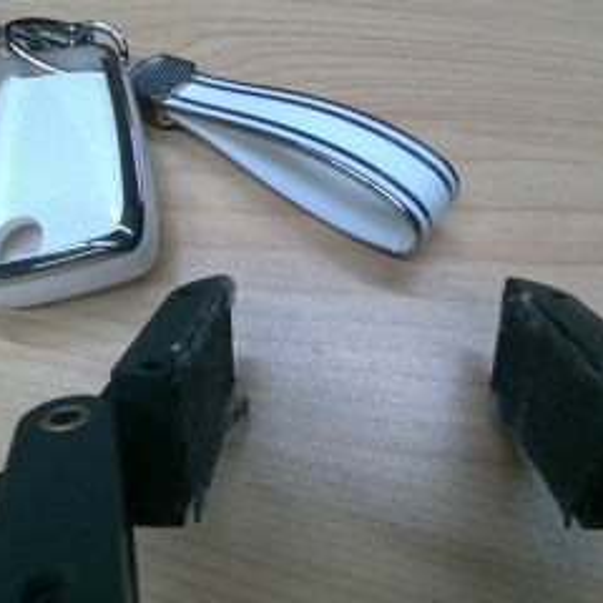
Question: Suppose the camera were aimed squarely at the white striped strap at (317, 139). Which way, right or left, should it pan to center the white key fob at (51, 162)?
Answer: Left.

Question: Splitting the image with a vertical line between the white key fob at (51, 162) and the white striped strap at (317, 139), is the white key fob at (51, 162) in the left or right part?
Answer: Left.

